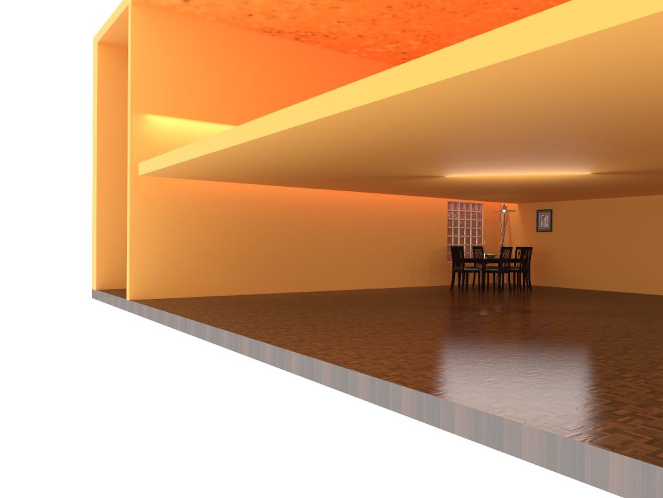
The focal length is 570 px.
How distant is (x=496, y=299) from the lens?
8.80 meters

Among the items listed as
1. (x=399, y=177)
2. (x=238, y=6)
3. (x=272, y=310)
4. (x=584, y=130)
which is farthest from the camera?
(x=238, y=6)

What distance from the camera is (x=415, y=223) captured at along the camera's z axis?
11.2 metres

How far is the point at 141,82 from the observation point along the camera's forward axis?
8.16 metres

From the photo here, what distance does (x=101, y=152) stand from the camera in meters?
9.78

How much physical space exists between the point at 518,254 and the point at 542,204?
48.7 inches

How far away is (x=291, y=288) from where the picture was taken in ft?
31.5

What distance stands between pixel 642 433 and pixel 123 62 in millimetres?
9818

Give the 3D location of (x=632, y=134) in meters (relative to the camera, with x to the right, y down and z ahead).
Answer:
(2.38, -0.91, 4.55)

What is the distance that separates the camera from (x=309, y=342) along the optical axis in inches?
190

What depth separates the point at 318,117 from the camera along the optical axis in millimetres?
4103

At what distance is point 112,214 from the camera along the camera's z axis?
390 inches

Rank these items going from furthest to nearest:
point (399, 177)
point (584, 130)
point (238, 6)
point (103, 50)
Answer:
point (103, 50), point (238, 6), point (399, 177), point (584, 130)

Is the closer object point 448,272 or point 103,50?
point 103,50

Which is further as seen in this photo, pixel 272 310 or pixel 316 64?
pixel 316 64

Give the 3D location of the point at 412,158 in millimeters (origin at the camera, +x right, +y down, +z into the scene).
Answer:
(834, -935, 5943)

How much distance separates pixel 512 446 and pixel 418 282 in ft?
28.1

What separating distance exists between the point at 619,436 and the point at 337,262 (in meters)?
7.74

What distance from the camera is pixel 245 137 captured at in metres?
5.08

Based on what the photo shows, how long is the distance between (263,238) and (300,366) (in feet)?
17.0

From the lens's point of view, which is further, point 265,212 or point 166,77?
point 265,212

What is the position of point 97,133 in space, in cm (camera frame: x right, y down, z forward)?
(-397, -195, 974)

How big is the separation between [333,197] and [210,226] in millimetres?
2348
